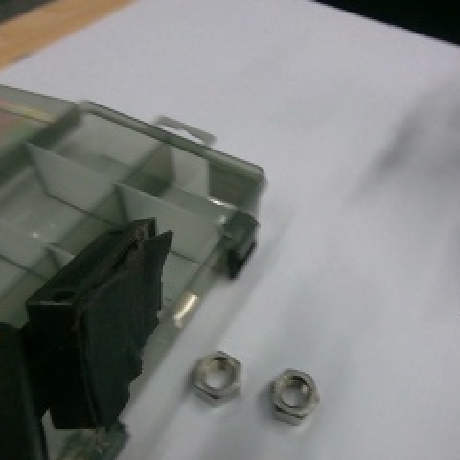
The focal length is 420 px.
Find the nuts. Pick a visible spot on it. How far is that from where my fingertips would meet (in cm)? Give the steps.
Where the fingertips would meet: at (311, 257), depth: about 11.4 cm
Nuts: at (217, 376), depth: about 20.0 cm
Ahead = object depth - fingertip depth = 20.0 - 11.4 = 8.6 cm
Right of the fingertips: about -3.8 cm
Down from the fingertips: about 6.3 cm
Total distance = sqrt(ahead^2 + right^2 + down^2) = sqrt(8.6^2 + (-3.8)^2 + 6.3^2) = 11.3 cm
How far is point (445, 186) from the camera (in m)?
0.308
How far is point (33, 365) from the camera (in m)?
0.065
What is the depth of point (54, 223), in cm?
24.9
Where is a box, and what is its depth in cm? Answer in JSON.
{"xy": [246, 181], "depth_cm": 24.0}
